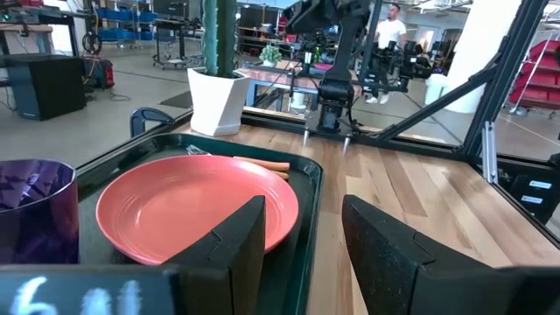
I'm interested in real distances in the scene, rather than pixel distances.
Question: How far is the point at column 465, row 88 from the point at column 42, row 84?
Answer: About 3.346m.

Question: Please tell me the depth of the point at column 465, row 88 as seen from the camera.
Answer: I'd estimate 0.651m.

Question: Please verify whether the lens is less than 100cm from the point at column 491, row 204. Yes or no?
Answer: yes

